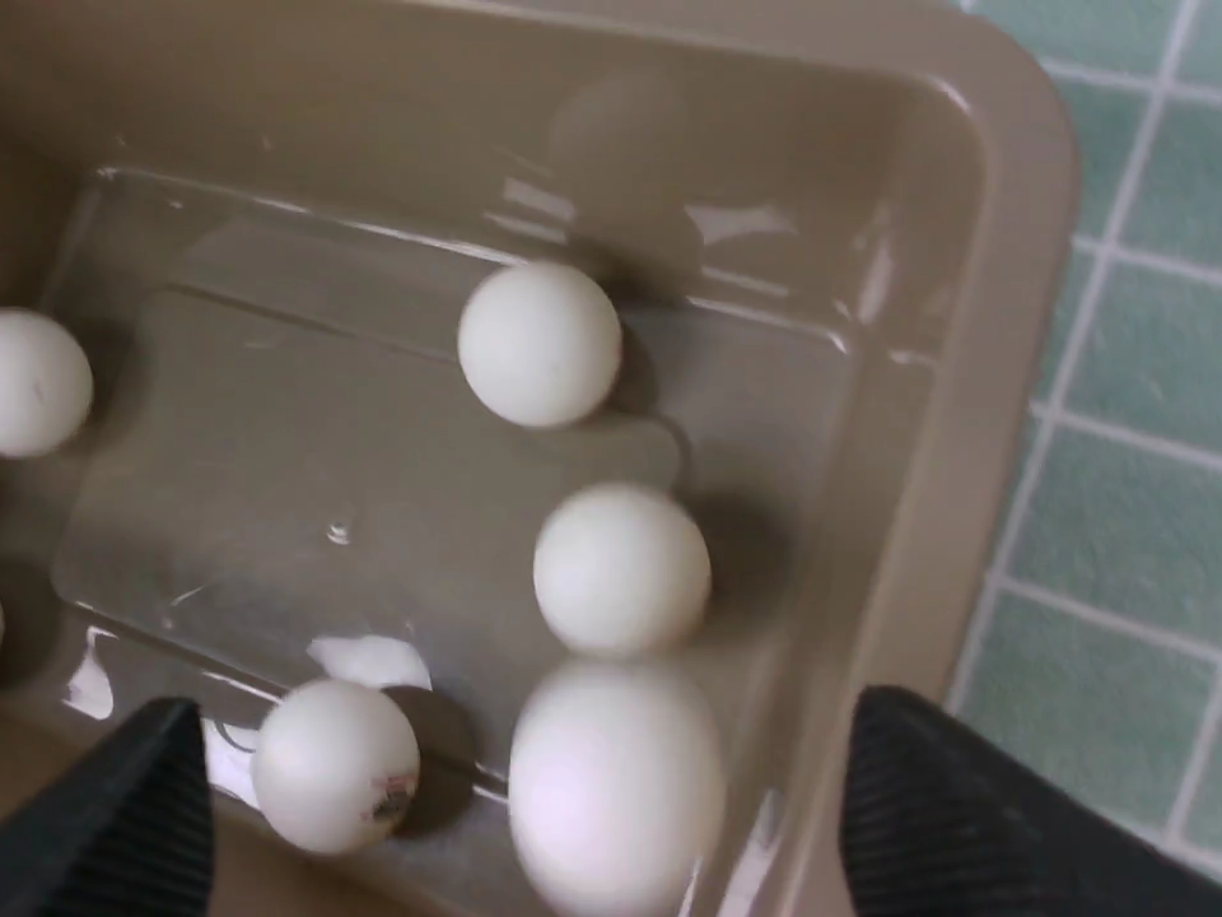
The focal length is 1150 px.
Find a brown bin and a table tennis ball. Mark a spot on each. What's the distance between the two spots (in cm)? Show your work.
Brown bin: pixel (231, 176), depth ~ 35.0 cm
Table tennis ball: pixel (541, 333), depth ~ 27.8 cm
Difference across the image ~ 10.7 cm
Depth difference = 35.0 - 27.8 = 7.2 cm
Total distance = sqrt(difference across the image**2 + depth difference**2) = sqrt(10.7**2 + 7.2**2) = 12.9 cm
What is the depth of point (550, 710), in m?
0.250
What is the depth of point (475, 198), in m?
0.303
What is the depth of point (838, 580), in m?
0.236
